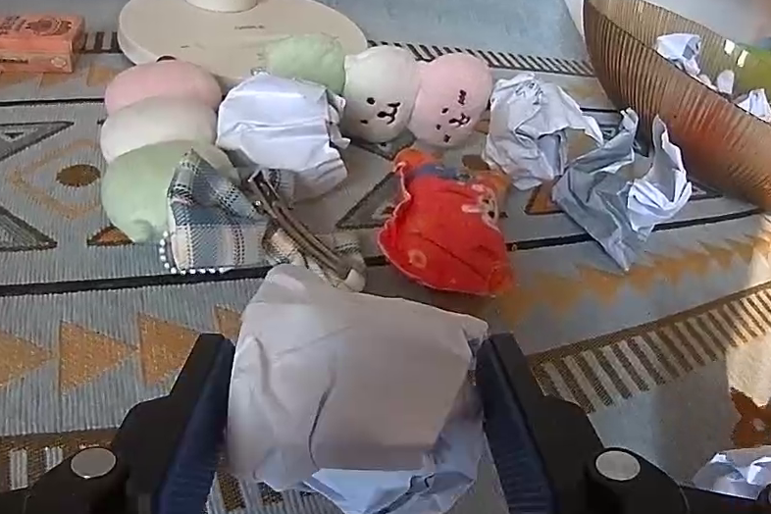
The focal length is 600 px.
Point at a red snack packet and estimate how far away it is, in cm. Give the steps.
Pixel: (442, 239)
Opposite edges: (392, 211), (503, 237)
Span in pixels = sqrt((503 - 392)^2 + (237 - 211)^2) = 114 px
Physical span ≈ 4.5 cm
Distance from the camera = focal length * physical span / span in pixels = 600 * 4.5 / 114 = 23.7 cm
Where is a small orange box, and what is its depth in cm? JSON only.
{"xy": [44, 44], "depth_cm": 29.2}
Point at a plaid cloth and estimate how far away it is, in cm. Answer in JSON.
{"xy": [219, 231], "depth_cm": 18.3}
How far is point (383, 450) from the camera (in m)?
0.097
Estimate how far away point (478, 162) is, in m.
0.322
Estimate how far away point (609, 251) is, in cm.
26.3
